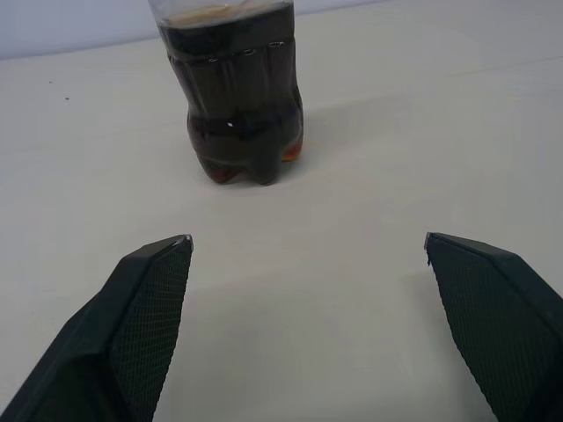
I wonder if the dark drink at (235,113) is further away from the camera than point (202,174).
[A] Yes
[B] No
[B]
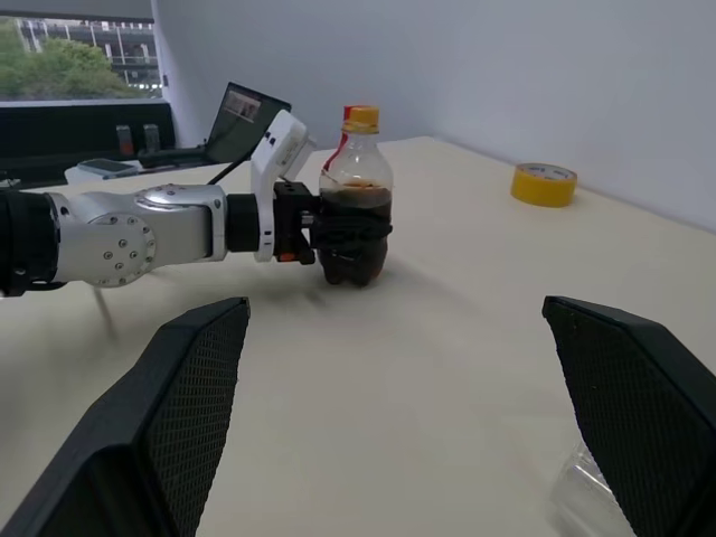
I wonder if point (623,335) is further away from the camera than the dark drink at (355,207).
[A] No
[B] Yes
[A]
